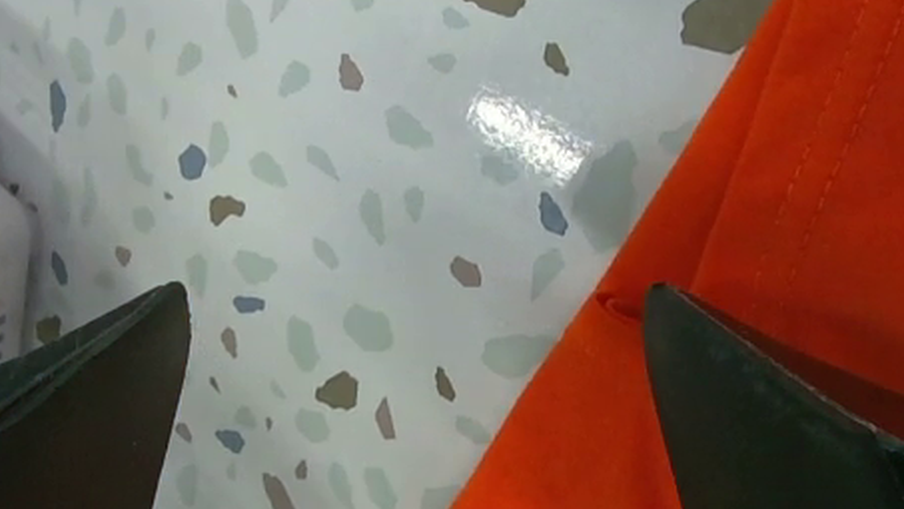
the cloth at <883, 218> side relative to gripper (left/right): right
